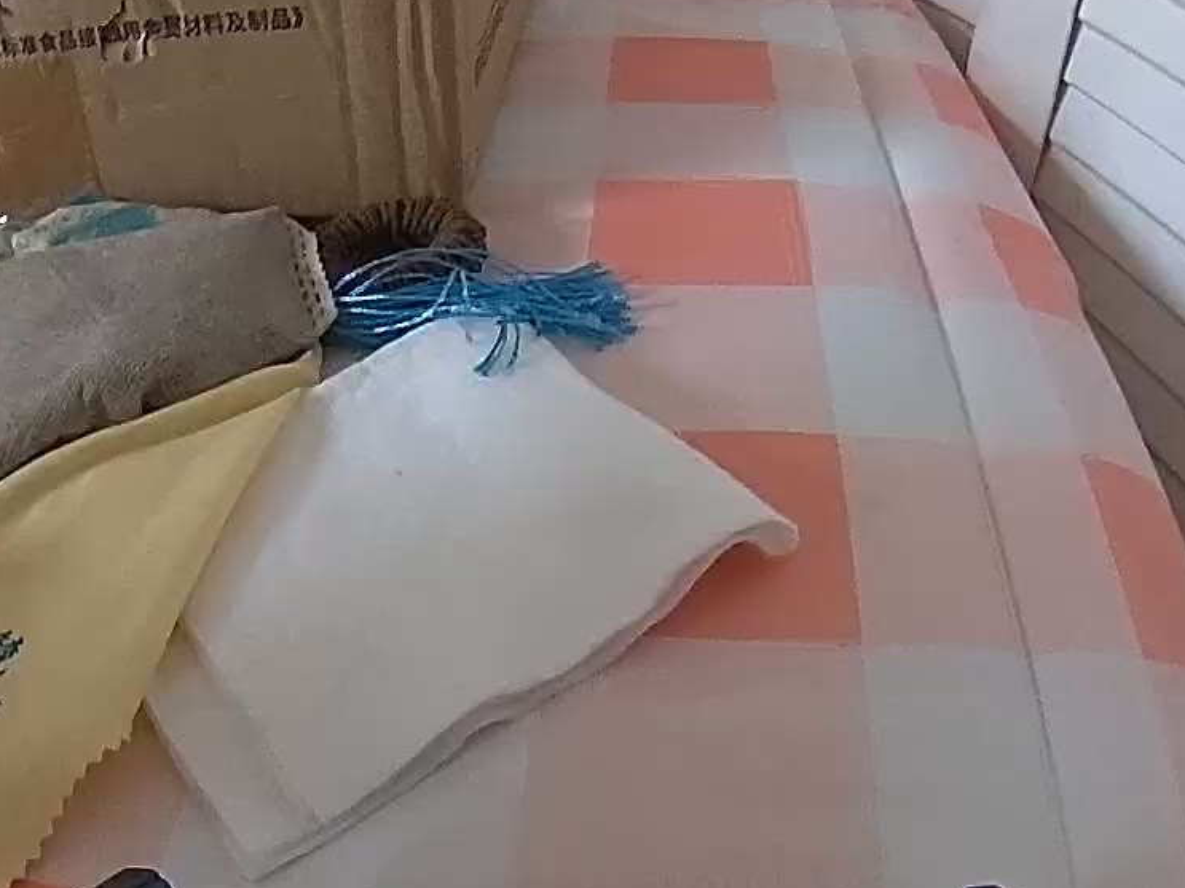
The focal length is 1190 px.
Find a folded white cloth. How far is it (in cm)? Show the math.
Pixel: (448, 571)
Edges: (153, 721), (640, 413)
Span in pixels = sqrt((640 - 153)^2 + (721 - 413)^2) = 576 px
True span ≈ 10.4 cm
Distance = focal length * true span / span in pixels = 1190 * 10.4 / 576 = 21.5 cm
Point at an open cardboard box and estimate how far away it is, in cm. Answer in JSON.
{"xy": [98, 93], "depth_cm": 26.0}
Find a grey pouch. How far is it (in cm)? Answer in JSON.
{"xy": [129, 332], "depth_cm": 23.0}
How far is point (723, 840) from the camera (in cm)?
17.5
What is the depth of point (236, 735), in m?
0.188
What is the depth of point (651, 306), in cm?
26.9
